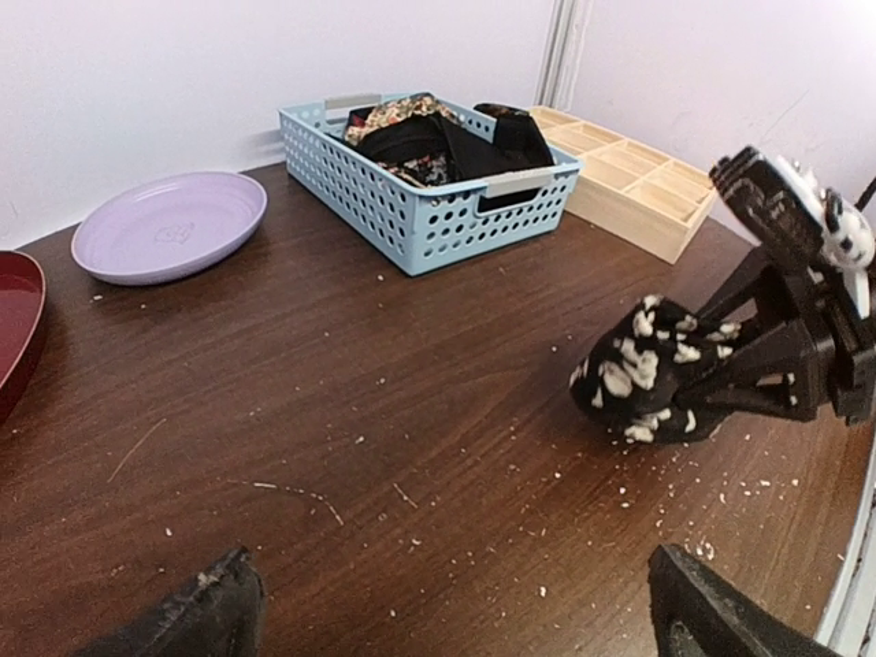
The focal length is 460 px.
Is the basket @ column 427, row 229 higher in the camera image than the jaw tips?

Yes.

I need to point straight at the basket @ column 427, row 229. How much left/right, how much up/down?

Left: 23 mm, up: 19 mm.

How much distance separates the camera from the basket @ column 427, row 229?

347 mm.

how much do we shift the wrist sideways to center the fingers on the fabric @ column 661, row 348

Right: 96 mm.

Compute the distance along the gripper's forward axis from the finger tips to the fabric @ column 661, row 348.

120 mm.

